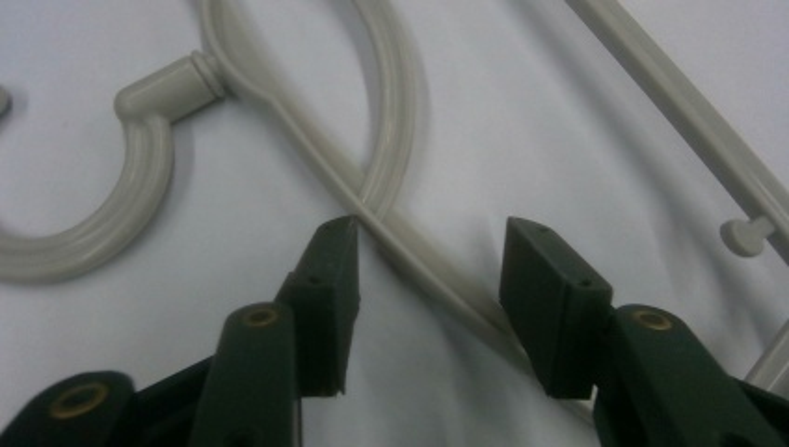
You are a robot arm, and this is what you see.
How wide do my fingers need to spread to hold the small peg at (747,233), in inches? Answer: Approximately 0.5 inches.
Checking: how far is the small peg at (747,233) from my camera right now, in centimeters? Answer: Approximately 11.5 centimeters.
